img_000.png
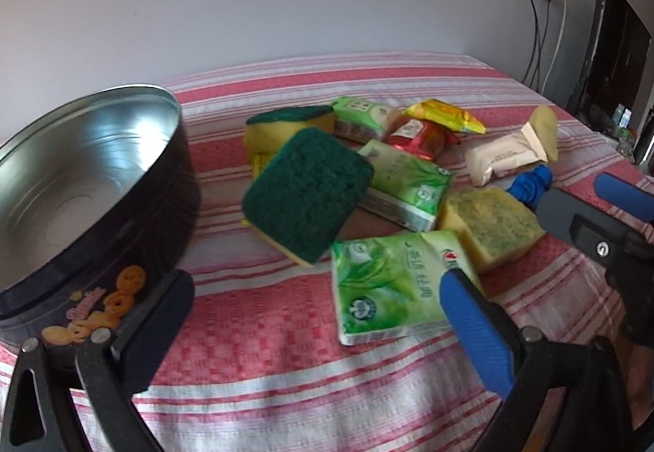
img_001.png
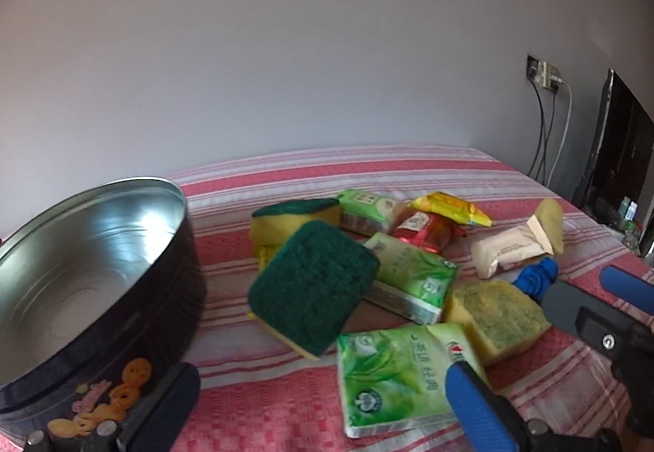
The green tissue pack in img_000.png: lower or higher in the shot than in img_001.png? higher
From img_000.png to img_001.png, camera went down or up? up
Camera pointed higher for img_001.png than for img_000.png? yes
